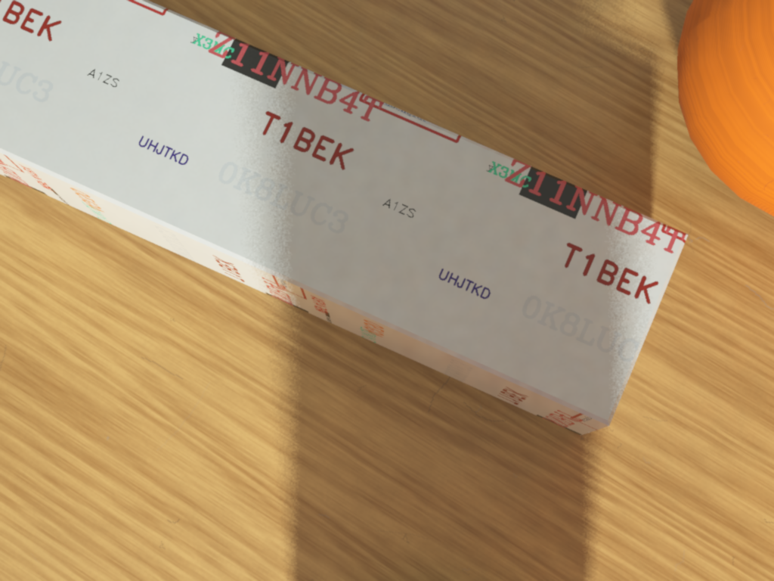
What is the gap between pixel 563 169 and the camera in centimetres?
27.1

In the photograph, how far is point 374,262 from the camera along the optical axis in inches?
9.09

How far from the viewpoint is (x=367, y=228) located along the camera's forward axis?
232 millimetres

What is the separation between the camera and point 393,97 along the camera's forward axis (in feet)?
0.899

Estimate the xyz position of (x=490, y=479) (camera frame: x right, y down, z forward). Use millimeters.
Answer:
(24, 43, 257)

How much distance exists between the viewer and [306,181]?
0.768 ft

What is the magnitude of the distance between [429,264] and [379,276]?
11 mm

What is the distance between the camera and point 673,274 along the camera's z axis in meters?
0.266

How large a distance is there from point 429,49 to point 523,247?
0.229ft

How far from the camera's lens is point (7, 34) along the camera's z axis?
0.240m

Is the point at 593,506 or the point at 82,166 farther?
the point at 593,506

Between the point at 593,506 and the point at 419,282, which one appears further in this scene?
the point at 593,506

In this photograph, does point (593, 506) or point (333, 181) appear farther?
point (593, 506)

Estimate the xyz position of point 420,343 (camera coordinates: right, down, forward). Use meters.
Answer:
(0.007, 0.011, 0.231)

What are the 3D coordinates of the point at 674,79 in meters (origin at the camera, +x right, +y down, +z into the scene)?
(0.071, -0.052, 0.275)

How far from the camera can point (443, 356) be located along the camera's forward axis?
235mm

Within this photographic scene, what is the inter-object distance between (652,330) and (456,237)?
0.061 metres

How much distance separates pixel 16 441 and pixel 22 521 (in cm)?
1.8

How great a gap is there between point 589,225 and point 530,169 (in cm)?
1.7

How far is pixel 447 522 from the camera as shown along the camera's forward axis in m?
0.255

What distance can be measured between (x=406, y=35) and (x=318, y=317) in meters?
0.074
